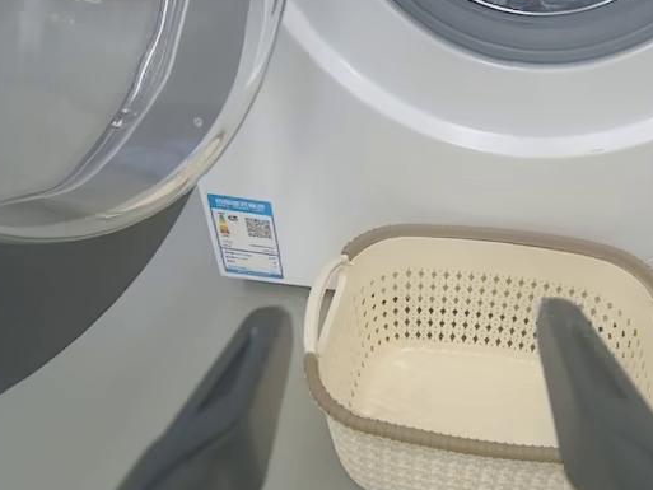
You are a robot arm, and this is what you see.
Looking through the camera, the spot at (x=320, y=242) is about 0.619 m away.
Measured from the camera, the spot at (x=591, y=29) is 0.420 m away.
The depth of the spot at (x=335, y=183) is 0.570 m.
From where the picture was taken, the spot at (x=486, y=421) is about 0.535 m away.
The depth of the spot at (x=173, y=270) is 0.711 m.
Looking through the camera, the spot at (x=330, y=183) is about 0.570 m away.
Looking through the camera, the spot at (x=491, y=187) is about 0.523 m away.
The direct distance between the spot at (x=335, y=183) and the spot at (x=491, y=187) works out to 0.142 m.
